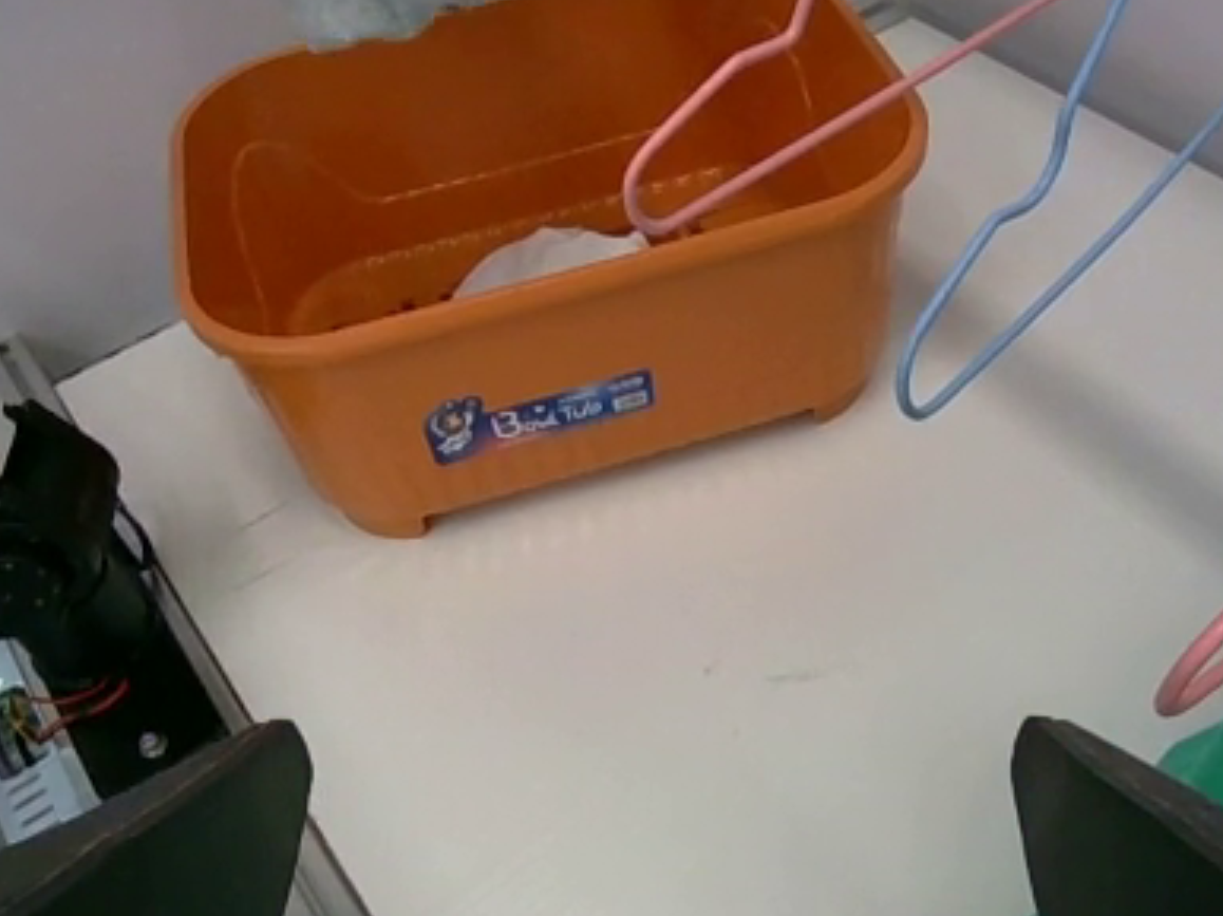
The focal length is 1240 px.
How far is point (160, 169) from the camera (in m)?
0.836
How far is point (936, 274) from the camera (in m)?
0.796
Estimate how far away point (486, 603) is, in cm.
67.6
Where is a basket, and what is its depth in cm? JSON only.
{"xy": [723, 277], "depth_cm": 59.2}
